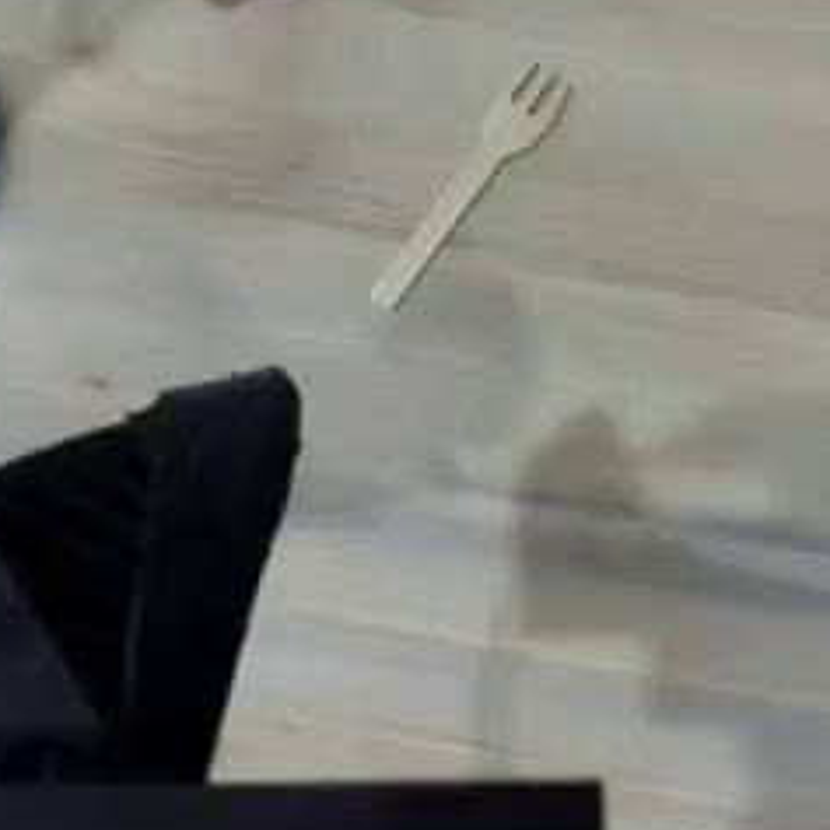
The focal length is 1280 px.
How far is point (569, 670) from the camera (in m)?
0.479
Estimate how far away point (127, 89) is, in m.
0.504
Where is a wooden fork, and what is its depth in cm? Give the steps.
Position in the image: (523, 113)
Endpoints: (371, 289), (557, 74)
Span in pixels = sqrt((557 - 371)**2 + (289 - 74)**2) = 284 px
True span ~ 11.0 cm
Distance = focal length * true span / span in pixels = 1280 * 11.0 / 284 = 49.6 cm
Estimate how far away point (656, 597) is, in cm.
48.1
